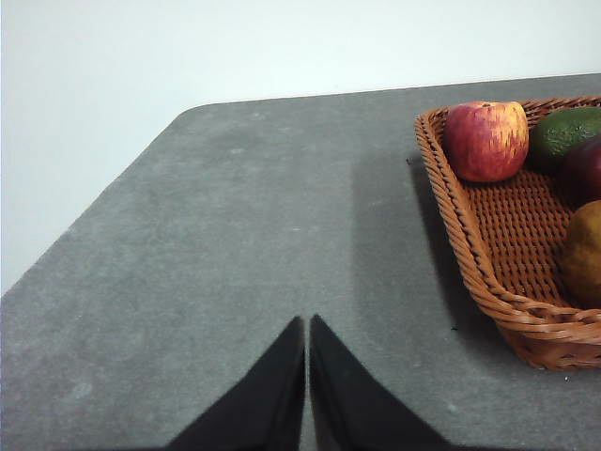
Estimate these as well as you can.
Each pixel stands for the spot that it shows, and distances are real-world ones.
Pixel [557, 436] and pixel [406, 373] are seventy-six millimetres apart.
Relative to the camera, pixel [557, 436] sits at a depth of two hundred four millimetres.
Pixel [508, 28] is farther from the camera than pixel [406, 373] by four hundred one millimetres.
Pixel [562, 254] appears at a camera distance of two hundred seventy-four millimetres.
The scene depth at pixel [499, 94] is six hundred twenty-five millimetres.
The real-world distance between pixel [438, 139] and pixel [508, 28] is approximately three hundred seventy-five millimetres.
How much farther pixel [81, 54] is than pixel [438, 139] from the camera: three hundred fifteen millimetres.
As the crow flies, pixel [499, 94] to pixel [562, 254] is four hundred twenty-six millimetres.
